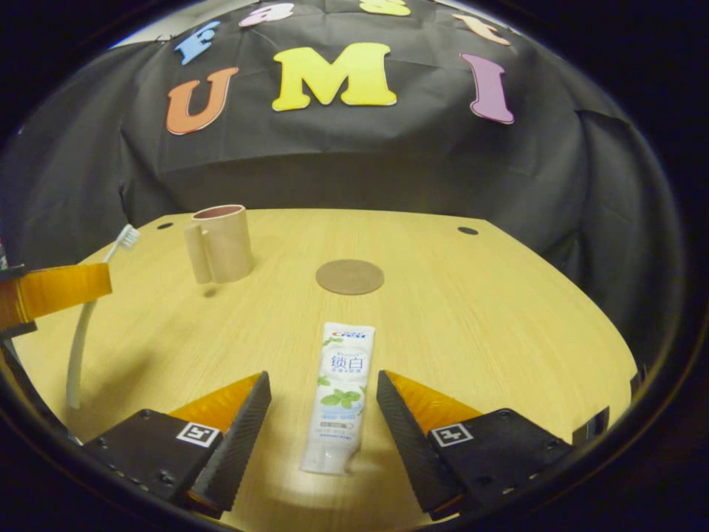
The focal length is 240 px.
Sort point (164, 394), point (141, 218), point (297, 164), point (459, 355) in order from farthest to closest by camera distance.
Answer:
point (141, 218) → point (297, 164) → point (459, 355) → point (164, 394)

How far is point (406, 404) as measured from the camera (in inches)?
3.92

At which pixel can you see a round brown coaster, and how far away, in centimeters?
(348, 275), 32.5 centimeters

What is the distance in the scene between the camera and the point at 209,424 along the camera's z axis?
0.215ft

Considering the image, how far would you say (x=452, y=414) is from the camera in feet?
0.276

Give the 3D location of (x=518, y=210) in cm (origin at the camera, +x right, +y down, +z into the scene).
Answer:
(52.1, -19.9, 58.8)

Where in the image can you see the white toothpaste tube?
(343, 380)

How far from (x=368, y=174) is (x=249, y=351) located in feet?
1.864

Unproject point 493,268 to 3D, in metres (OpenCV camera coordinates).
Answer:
(0.245, 0.003, 0.364)

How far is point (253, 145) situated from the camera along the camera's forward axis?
0.561 metres

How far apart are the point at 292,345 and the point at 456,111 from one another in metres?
0.693

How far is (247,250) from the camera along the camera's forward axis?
1.009 feet

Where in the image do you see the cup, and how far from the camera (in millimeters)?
(219,243), 263 millimeters

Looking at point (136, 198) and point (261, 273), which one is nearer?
point (261, 273)

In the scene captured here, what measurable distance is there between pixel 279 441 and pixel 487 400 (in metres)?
0.168

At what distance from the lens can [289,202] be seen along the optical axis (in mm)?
652

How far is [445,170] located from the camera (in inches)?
22.36

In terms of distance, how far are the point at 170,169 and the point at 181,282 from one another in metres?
0.639

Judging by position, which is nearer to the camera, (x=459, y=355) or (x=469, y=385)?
(x=469, y=385)

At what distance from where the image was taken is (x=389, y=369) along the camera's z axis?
0.184 m
